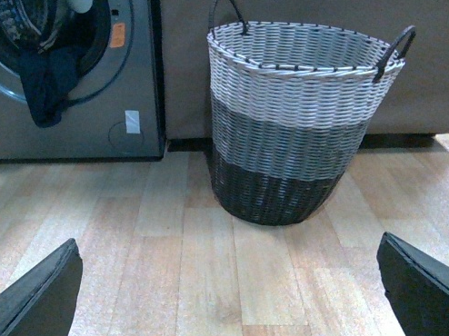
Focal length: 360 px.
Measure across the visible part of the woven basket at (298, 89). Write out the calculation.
Real size ≈ 53.0 cm
Edges: (277, 224), (312, 24)
Size in pixels = √((312 - 277)² + (224 - 24)²) = 203 px
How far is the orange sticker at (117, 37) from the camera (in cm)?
93.0
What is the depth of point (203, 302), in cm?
73.6
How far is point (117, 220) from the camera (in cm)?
96.4
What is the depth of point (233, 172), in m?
0.884
